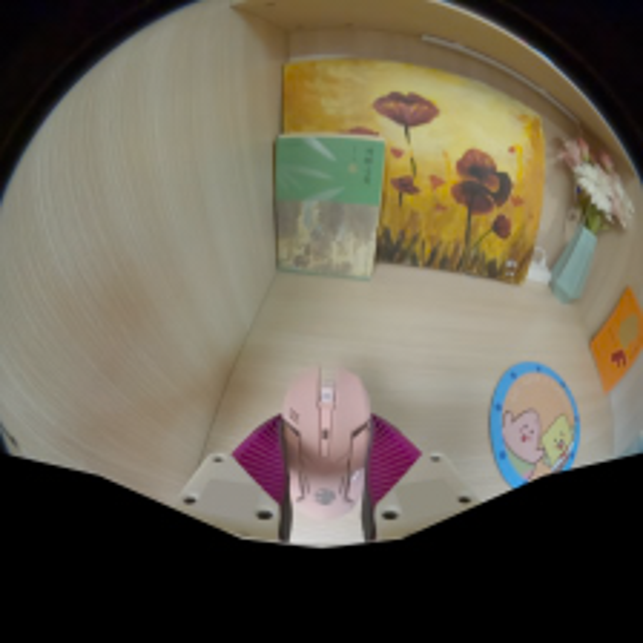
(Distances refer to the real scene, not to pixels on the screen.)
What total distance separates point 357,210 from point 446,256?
0.189m

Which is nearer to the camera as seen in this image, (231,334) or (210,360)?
(210,360)

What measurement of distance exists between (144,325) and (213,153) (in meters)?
0.176

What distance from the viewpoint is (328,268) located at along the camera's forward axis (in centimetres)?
42.2

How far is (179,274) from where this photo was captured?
188mm

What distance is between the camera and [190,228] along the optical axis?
0.627ft

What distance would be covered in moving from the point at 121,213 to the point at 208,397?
20.9cm

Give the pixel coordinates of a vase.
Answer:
(584, 245)

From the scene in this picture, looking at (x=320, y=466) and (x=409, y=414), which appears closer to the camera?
(x=320, y=466)

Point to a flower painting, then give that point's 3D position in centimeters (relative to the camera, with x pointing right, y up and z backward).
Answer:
(432, 167), at (18.1, 25.1, -32.6)

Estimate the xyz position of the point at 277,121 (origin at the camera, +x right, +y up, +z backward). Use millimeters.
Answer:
(-73, 322, -305)

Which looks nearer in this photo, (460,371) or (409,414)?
(409,414)

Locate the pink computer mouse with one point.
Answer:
(325, 437)

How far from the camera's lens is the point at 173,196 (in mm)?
157

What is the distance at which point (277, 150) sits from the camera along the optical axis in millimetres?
324

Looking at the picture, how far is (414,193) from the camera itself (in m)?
0.360

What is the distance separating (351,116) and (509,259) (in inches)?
15.40

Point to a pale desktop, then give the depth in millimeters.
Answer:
[173,317], 187 millimeters

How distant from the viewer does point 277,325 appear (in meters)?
0.360

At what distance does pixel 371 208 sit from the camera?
355 mm

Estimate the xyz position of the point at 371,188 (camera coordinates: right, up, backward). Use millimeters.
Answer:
(75, 200, -336)
